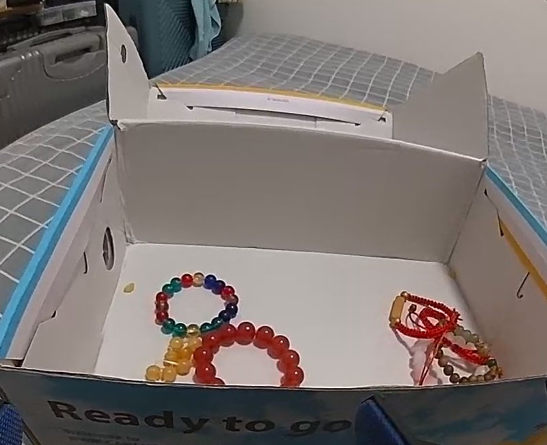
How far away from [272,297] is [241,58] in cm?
96.3

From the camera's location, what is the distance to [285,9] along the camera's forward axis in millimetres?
1285

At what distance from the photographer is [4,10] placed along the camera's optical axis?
2.298 feet

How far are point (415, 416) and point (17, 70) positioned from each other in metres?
0.792

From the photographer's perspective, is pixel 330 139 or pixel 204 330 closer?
pixel 204 330

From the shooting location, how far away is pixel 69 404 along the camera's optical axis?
13.6 cm

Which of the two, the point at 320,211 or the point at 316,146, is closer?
the point at 316,146

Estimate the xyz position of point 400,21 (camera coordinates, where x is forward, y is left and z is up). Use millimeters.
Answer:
(1178, -429, 644)

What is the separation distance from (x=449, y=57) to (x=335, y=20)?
0.383 meters

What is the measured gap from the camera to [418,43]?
1.190 metres

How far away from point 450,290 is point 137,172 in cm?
31.2

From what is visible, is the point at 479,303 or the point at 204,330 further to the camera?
the point at 479,303

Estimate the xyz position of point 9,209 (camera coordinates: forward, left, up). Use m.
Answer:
(0.384, 0.281, 0.023)

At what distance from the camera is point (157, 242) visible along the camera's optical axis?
1.225 feet

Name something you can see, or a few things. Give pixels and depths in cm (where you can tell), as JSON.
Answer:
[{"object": "big red bead bracelet", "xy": [251, 355]}, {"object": "small yellow bracelet", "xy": [174, 362]}, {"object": "open cardboard box", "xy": [204, 429], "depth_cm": 15.0}]

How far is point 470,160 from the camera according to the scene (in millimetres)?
356

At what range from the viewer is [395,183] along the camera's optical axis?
1.196 ft

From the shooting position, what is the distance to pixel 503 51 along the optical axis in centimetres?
109.2
